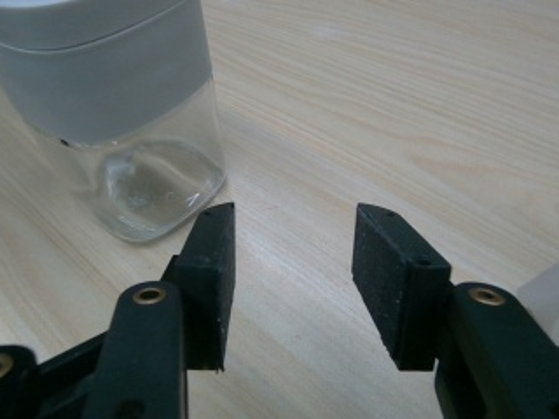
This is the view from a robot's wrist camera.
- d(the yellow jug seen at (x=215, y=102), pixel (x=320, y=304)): yellow jug not found
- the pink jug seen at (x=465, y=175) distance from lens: can't see any pink jug
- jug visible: yes
